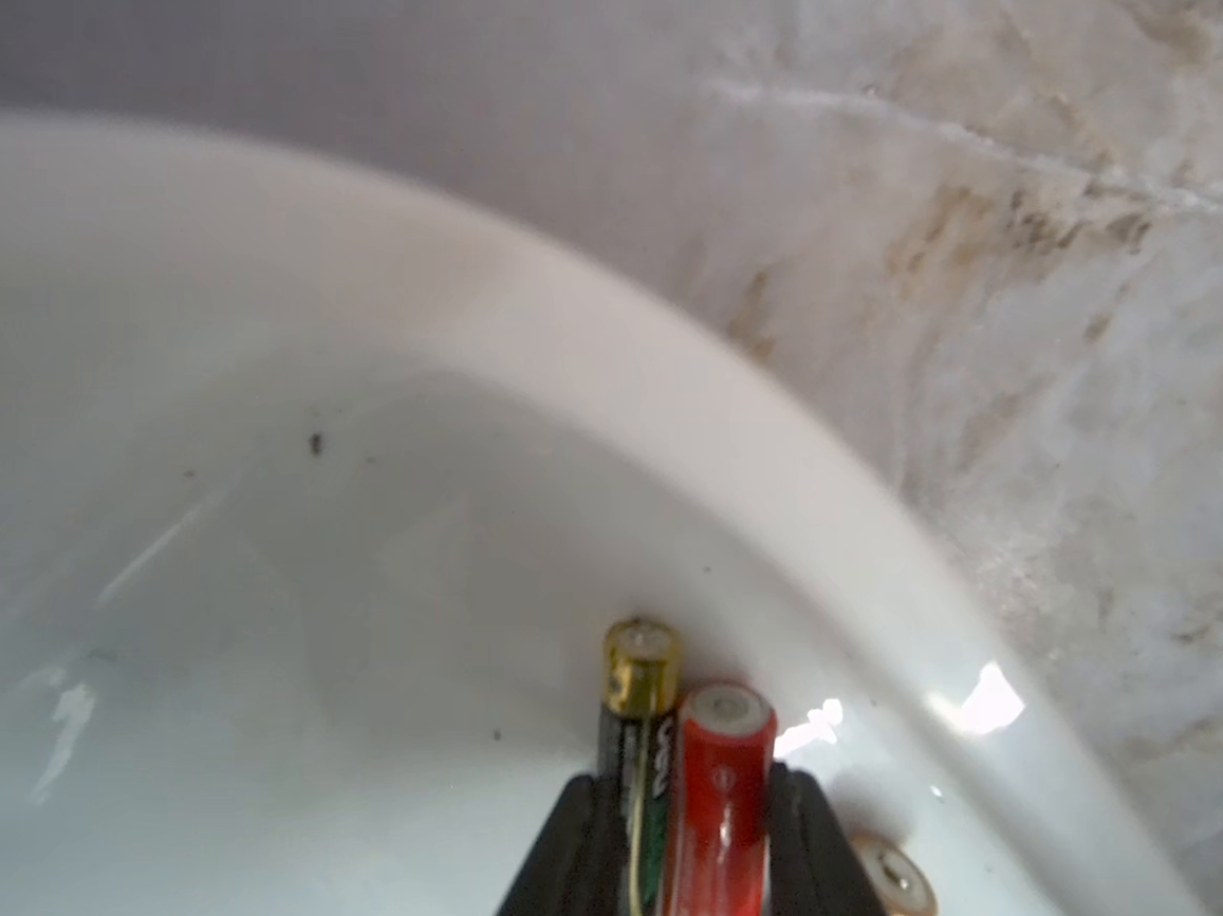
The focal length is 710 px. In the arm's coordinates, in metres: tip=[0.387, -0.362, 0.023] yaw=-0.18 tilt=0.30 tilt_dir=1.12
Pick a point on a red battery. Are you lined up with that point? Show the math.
Red battery: pixel (723, 867)
Spot straight below the gripper: (696, 809)
Offset right in the image ≈ 0.003 m
Offset up in the image ≈ -0.005 m
Image right, in the arm's axes = (cos(yaw), sin(yaw)) = (cos(-0.18), sin(-0.18)) = (0.984, -0.179)
Image up, in the arm's axes = (-sin(yaw), cos(yaw)) = (0.179, 0.984)
Move = offset right × image right + offset up × image up = 0.003 × (0.984, -0.179) + (-0.005) × (0.179, 0.984) = (0.002, -0.005) m
Goal = tip + move = (0.387, -0.362) + (0.002, -0.005) = (0.389, -0.367) m
Length of the move = √(0.002² + (-0.005)²) = 0.005 m
Lined up (within 0.02 m)? 0.005 < 0.02, so yes
